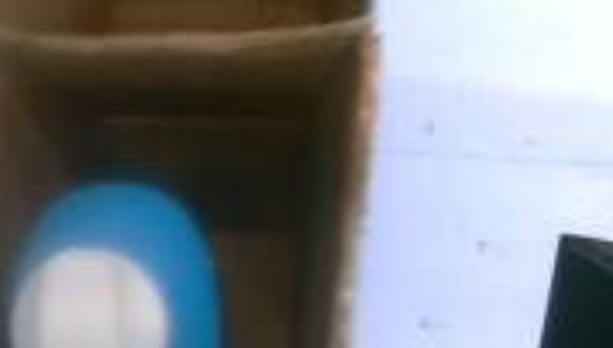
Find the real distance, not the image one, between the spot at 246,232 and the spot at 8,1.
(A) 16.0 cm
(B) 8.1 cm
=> A
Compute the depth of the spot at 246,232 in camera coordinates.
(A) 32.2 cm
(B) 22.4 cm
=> A
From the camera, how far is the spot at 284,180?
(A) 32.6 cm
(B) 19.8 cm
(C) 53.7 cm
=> A
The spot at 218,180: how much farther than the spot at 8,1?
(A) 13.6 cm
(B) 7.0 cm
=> A
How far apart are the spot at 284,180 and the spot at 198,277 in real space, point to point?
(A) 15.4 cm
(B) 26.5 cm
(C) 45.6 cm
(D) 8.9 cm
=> A
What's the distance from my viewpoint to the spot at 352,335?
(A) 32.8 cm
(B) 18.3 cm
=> A
